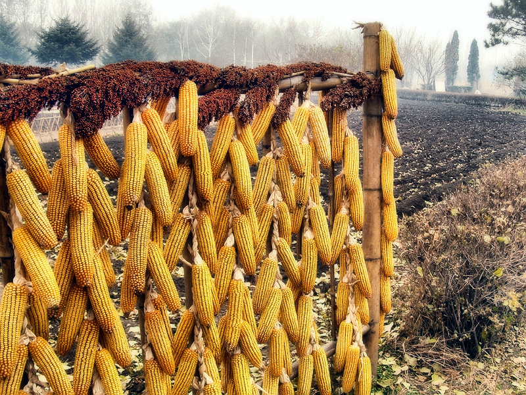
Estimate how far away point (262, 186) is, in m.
3.145
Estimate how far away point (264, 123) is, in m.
3.107
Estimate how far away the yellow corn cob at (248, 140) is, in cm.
294.5
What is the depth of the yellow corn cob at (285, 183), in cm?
327.3
